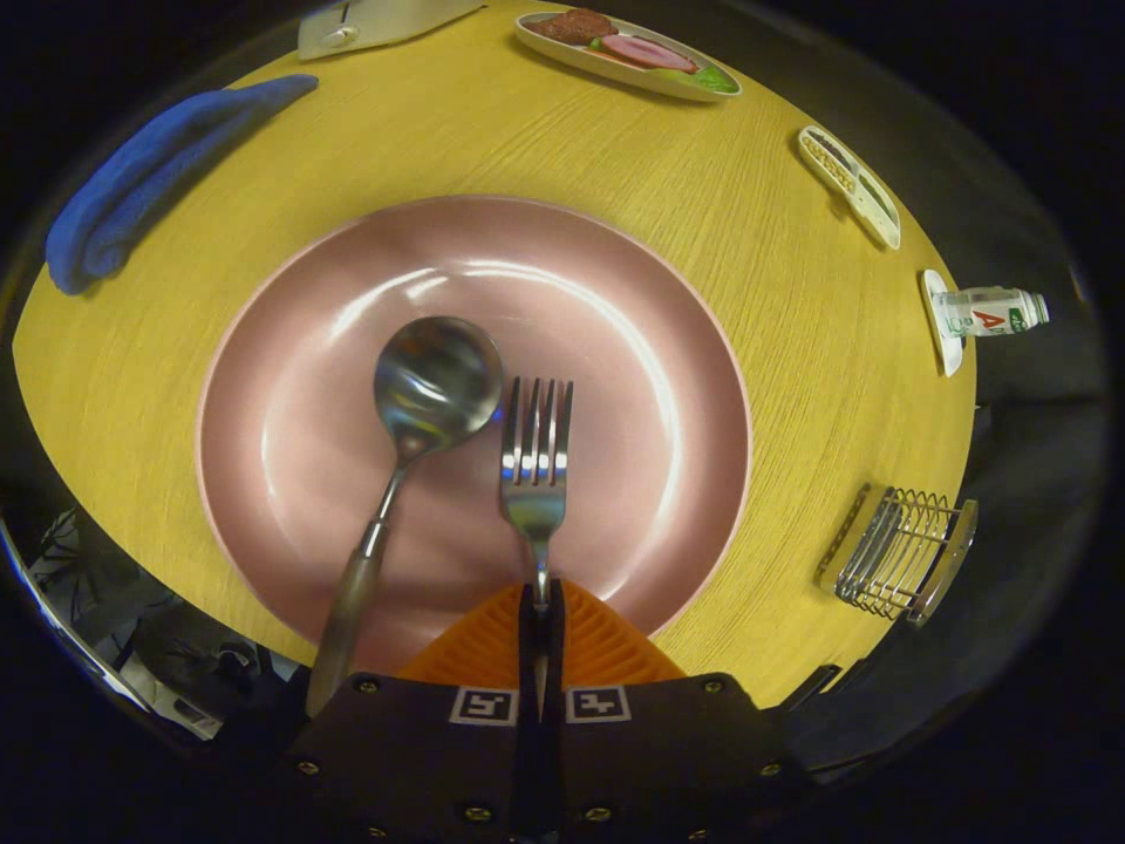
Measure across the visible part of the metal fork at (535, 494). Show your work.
Actual span ~ 2.3 cm
Edges: (501, 492), (565, 496)
Span in the image = sqrt((565 - 501)**2 + (496 - 492)**2) = 64 px
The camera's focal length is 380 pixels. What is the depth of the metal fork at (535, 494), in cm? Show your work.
Depth = focal length * actual span / span in the image = 380 * 2.3 / 64 = 13.7 cm
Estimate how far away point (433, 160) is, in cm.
11.8
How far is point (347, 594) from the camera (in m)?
0.11
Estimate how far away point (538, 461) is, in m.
0.13
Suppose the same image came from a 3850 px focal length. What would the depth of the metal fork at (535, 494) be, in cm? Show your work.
Depth = focal length * actual span / span in the image = 3850 * 2.3 / 64 = 138.4 cm
